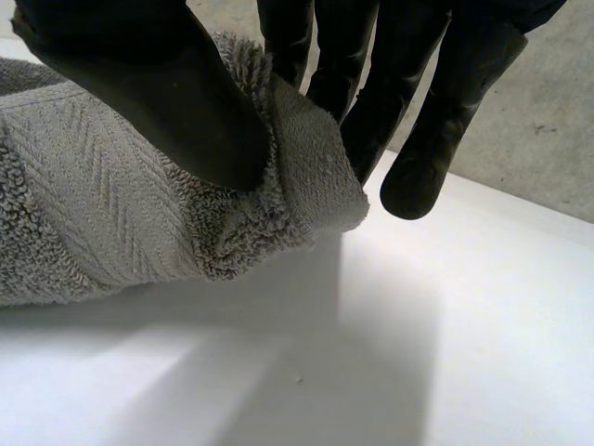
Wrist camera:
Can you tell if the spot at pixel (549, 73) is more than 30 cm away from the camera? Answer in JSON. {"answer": true}
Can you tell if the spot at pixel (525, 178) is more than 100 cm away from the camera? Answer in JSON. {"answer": false}
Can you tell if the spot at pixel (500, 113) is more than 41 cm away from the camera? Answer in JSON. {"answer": true}
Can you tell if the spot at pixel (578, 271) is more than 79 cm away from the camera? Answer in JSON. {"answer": false}
